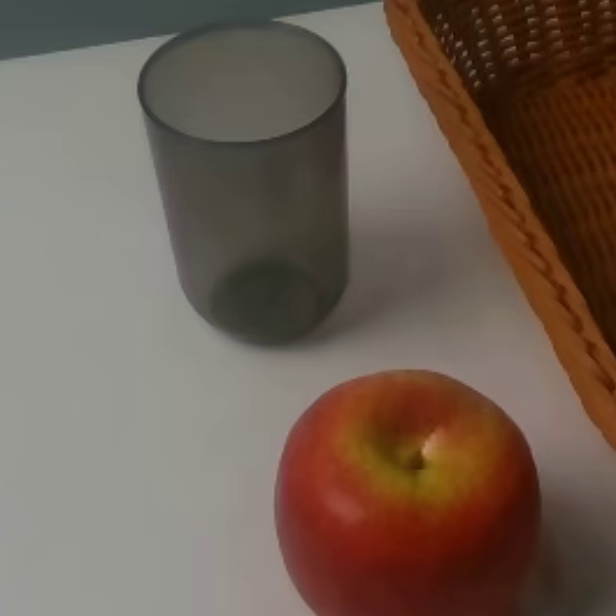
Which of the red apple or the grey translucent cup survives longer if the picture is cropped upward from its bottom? The grey translucent cup.
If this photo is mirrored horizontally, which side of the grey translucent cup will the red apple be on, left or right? Left.
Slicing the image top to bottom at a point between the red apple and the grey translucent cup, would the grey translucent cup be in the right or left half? Left.
